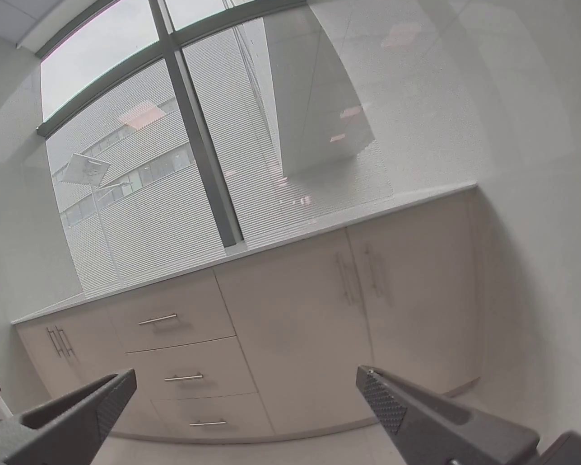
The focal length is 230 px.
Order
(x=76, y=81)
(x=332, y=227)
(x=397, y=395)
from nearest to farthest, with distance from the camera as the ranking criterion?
1. (x=397, y=395)
2. (x=332, y=227)
3. (x=76, y=81)

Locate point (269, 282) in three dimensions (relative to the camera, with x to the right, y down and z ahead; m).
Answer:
(-0.054, 0.135, 0.623)

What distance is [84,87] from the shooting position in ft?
3.22

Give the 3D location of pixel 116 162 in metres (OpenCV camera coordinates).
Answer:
(-0.970, -0.427, 1.083)

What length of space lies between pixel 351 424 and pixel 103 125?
6.457 feet

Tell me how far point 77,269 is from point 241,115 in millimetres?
1446

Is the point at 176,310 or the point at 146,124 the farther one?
the point at 146,124

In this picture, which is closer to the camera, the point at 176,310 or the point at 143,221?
the point at 176,310

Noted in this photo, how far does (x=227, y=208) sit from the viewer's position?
1054 millimetres

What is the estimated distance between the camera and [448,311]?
2.078 feet

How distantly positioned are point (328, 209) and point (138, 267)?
1092 millimetres

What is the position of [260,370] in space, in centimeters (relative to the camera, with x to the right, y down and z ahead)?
(-7.8, 42.1, 64.4)

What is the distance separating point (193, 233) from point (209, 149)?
16.85 inches

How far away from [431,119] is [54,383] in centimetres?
206.2

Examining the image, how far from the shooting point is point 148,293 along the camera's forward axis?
61.7cm

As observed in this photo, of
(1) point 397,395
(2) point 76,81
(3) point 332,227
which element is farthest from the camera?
(2) point 76,81

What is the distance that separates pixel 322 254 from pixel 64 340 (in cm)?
109.5

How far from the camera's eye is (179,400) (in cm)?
65.4

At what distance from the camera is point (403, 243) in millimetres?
617

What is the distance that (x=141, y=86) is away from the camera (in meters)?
1.05

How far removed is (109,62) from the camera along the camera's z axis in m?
1.00

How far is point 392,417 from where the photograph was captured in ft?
0.22

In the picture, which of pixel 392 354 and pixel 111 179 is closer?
pixel 392 354
